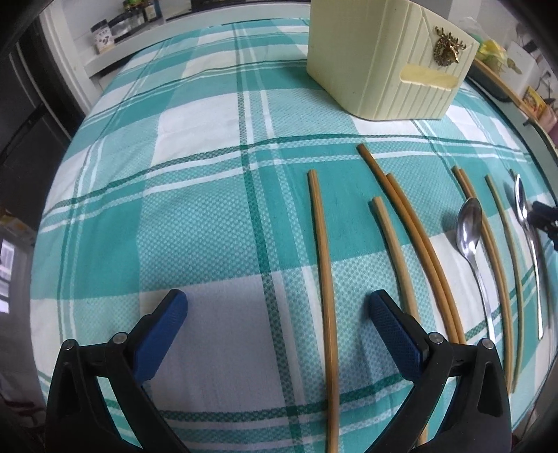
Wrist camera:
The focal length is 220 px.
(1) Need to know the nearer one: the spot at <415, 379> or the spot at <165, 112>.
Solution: the spot at <415, 379>
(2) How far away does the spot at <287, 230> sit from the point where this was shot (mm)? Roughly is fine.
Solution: 122mm
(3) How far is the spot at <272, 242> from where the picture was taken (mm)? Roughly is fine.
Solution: 119mm
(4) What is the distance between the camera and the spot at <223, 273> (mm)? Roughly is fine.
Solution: 112mm
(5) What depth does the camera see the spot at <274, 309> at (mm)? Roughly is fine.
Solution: 105mm
